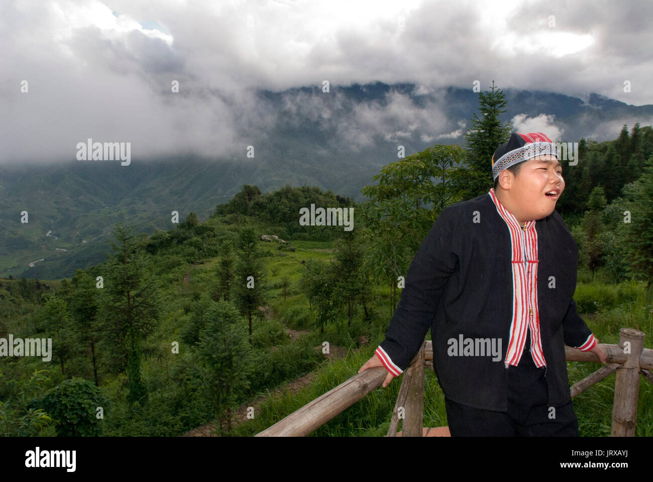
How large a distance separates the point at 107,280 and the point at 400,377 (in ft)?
38.3

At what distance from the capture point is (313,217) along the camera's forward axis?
7.84 m

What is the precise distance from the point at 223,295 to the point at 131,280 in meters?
5.21

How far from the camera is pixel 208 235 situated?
55.9 metres

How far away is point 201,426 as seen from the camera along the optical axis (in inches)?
461

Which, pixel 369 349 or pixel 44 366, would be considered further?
pixel 44 366

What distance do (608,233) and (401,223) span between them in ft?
54.8

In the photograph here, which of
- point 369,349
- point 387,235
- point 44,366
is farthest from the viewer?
point 44,366

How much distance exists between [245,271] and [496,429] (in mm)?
14944

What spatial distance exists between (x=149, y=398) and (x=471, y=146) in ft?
46.1

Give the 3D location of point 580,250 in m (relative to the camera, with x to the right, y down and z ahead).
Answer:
(13.44, 0.52, 18.69)

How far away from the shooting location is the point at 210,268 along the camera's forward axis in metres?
43.5

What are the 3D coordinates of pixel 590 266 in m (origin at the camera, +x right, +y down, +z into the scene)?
(14.80, 1.45, 19.75)

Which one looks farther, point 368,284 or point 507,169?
point 368,284

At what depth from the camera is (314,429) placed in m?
1.70

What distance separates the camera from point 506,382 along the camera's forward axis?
176 centimetres

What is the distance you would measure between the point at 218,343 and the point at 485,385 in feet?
27.9

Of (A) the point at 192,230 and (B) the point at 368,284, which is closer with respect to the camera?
(B) the point at 368,284

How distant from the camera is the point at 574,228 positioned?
27516 mm

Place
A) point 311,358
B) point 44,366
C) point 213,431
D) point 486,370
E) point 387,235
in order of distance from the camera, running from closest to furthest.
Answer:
point 486,370
point 387,235
point 213,431
point 311,358
point 44,366

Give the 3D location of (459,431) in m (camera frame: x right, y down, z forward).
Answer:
(0.68, 0.98, 1.81)

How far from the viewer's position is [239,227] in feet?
57.2

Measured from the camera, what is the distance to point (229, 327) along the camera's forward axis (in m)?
9.45
